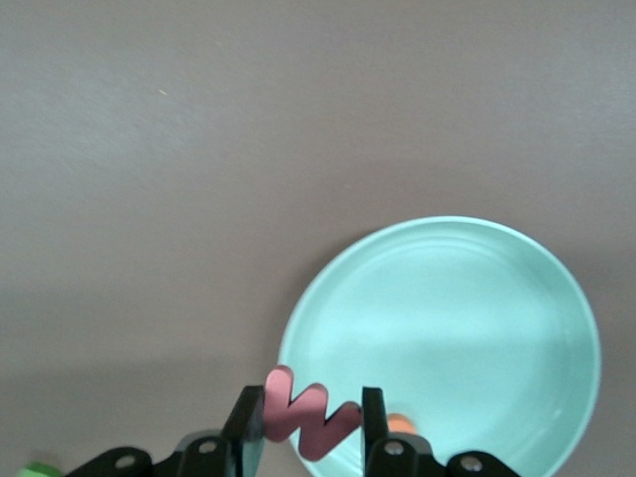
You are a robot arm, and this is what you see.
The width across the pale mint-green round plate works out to 0.189 m.
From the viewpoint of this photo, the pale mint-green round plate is 0.287 m away.
